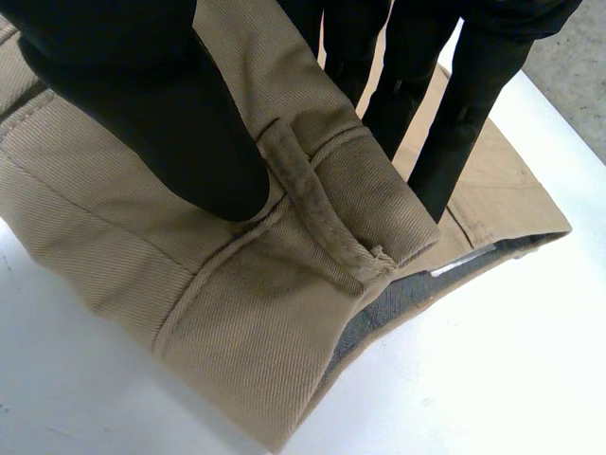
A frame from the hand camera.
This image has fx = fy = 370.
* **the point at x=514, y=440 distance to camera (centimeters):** 17.4
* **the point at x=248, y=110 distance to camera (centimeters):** 10.3
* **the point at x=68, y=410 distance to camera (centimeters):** 10.7
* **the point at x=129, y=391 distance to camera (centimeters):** 11.5
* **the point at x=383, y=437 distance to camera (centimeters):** 14.7
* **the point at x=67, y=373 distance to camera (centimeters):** 11.1
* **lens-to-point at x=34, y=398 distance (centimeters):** 10.5
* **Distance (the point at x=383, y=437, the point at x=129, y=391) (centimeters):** 9.8
